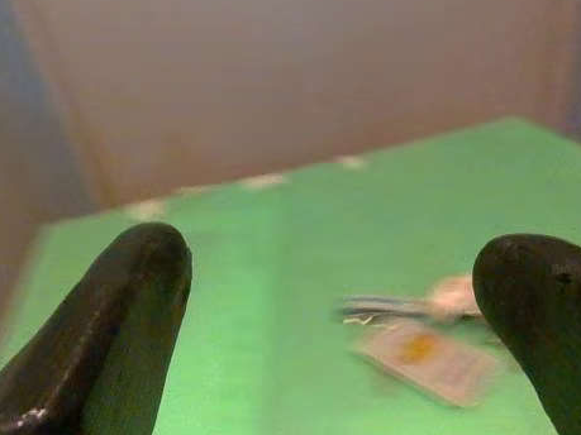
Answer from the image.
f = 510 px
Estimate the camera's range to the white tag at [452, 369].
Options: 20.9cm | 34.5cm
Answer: 34.5cm
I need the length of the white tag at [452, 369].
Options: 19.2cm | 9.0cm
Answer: 9.0cm
